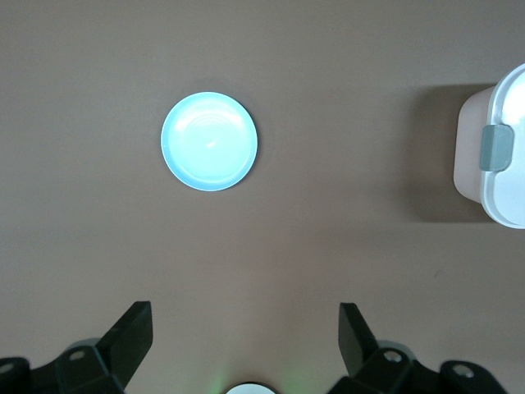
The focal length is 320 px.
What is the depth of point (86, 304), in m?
0.699
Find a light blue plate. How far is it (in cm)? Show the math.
Location: (208, 137)
Edge pixels: (174, 106), (244, 176)
Apparent span = √((244 - 174)² + (176 - 106)²) = 99 px
Real span ≈ 18.6 cm
Depth = focal length · real span / apparent span = 320 · 18.6 / 99 = 60.1 cm
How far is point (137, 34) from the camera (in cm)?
59.2
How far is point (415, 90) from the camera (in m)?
0.582
